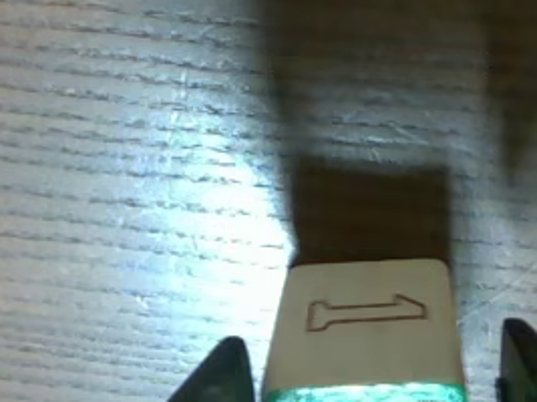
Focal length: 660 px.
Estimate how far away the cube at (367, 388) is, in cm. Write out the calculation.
True span ≈ 2.8 cm
Opposite edges: (261, 394), (462, 384)
Apparent span = √((462 − 261)² + (394 − 384)²) = 201 px
Depth = focal length × true span / apparent span = 660 × 2.8 / 201 = 9.2 cm
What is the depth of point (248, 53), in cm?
10.3
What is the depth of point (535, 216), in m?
0.11
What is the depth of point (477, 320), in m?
0.12
